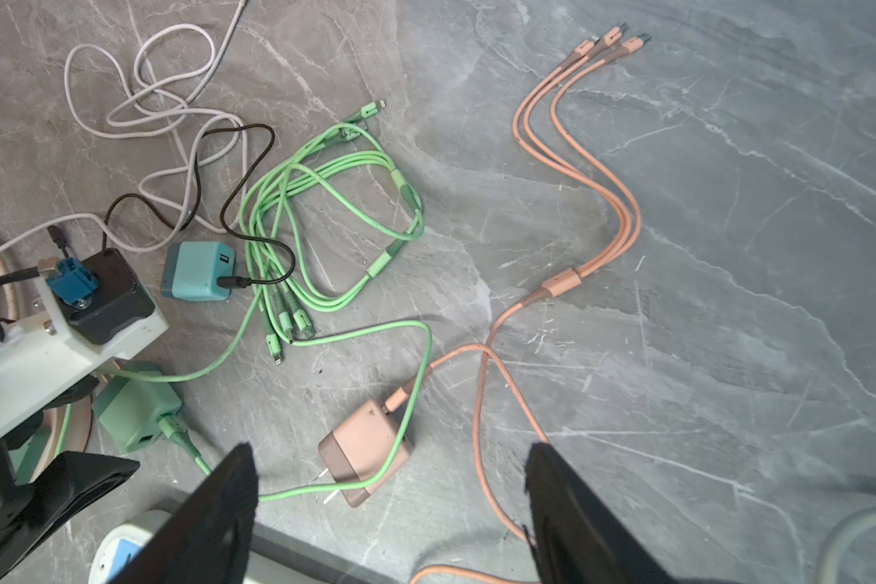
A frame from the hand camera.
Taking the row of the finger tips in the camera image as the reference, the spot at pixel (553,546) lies below it.
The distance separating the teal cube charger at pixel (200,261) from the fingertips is 25.0 centimetres.
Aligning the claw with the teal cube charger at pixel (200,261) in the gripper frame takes 14.0 centimetres to the left and 6.1 centimetres down.
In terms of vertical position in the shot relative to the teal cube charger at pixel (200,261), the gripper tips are further down.
